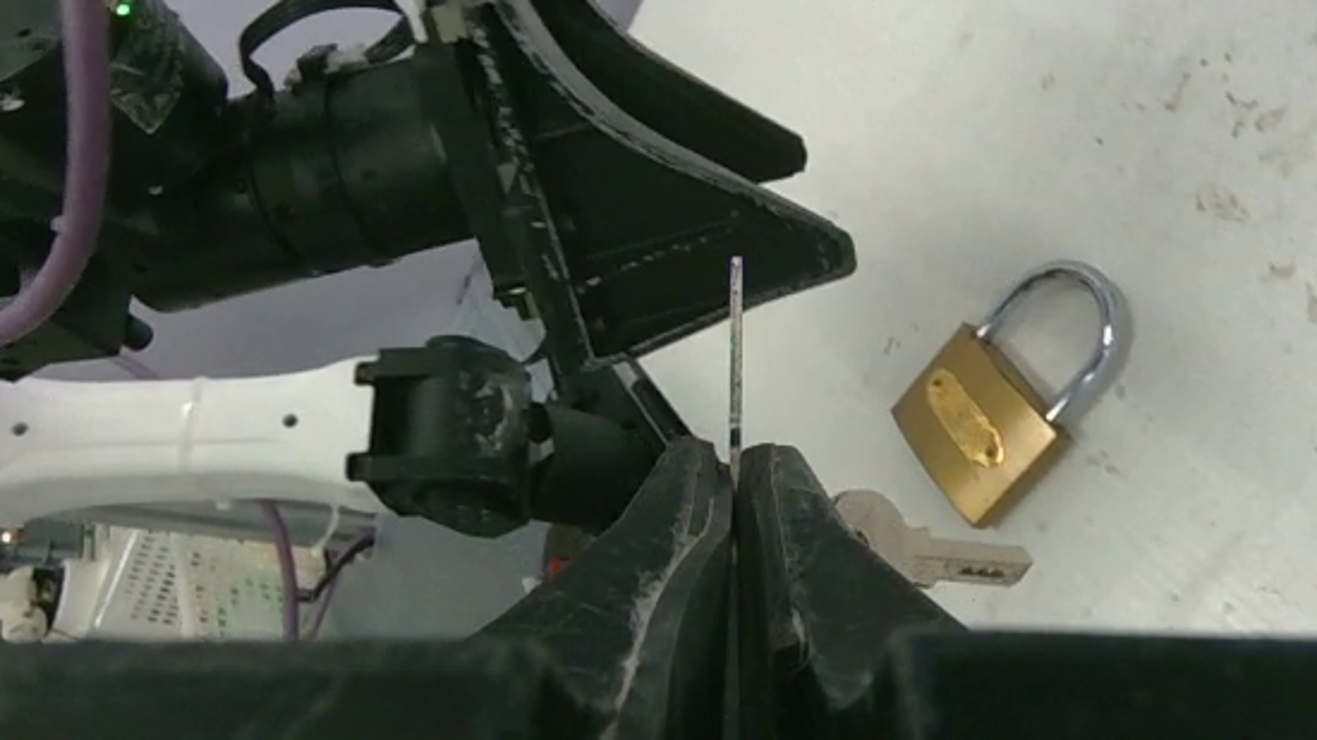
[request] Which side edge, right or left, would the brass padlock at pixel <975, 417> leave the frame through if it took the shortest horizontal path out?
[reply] right
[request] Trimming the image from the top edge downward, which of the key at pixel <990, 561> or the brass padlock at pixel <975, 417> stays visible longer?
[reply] the key
